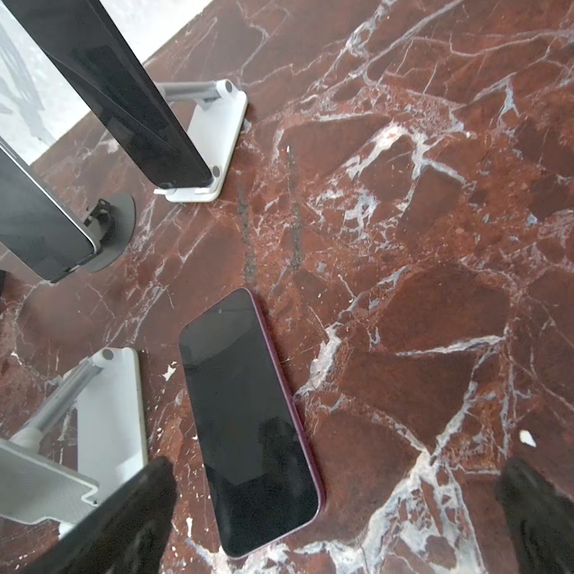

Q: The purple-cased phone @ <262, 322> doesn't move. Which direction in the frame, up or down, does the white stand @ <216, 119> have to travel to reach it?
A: Down.
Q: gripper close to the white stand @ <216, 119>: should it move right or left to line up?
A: Left.
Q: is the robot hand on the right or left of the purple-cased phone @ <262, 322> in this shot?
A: Right.
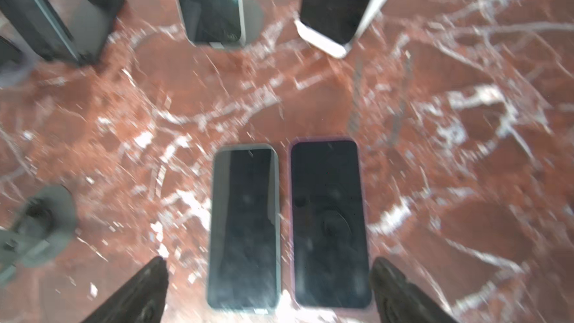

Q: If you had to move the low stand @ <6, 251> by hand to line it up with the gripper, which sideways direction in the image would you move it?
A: Right.
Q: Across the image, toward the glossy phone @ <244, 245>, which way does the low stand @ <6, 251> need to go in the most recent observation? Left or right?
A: Right.
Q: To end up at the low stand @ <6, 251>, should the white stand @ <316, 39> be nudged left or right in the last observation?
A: Left.
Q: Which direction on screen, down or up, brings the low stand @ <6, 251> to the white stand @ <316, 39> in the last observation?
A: Up.
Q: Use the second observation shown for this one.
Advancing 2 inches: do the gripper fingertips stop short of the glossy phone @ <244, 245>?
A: Yes.
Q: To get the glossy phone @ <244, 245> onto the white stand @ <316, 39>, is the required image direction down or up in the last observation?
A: Up.
